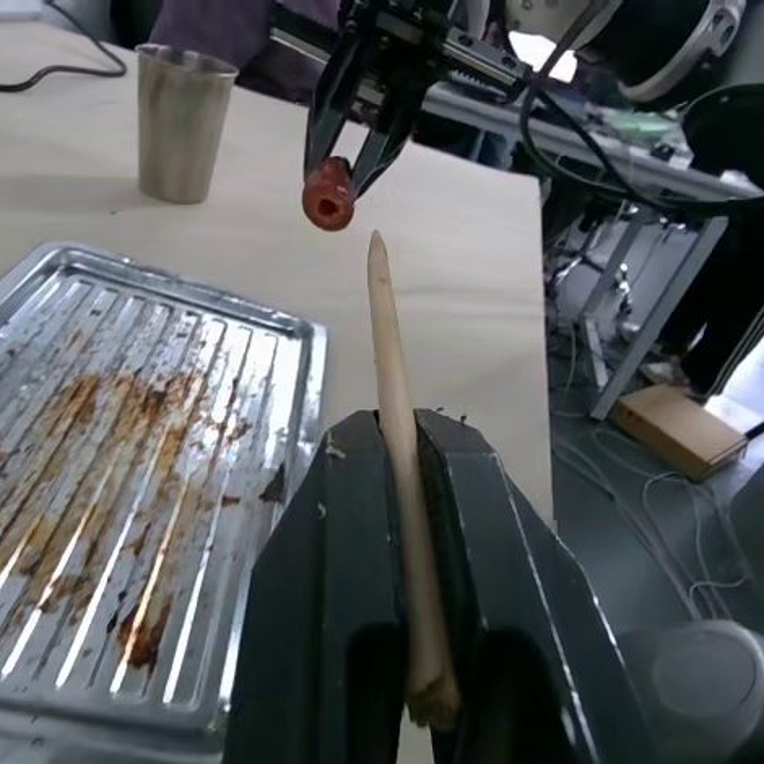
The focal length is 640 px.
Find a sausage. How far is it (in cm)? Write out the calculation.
Position in the image: (327, 199)
Endpoints: (303, 194), (351, 194)
Span in pixels = 351 − 303 = 48 px
True span ≈ 1.8 cm
Depth = focal length × true span ÷ span in pixels = 640 × 1.8 ÷ 48 = 24.0 cm
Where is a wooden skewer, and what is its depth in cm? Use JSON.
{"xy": [433, 691], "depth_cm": 6.2}
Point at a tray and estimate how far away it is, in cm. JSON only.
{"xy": [60, 488], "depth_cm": 21.5}
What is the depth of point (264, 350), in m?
0.32
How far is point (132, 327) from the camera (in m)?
0.30
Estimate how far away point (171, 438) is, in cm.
24.9
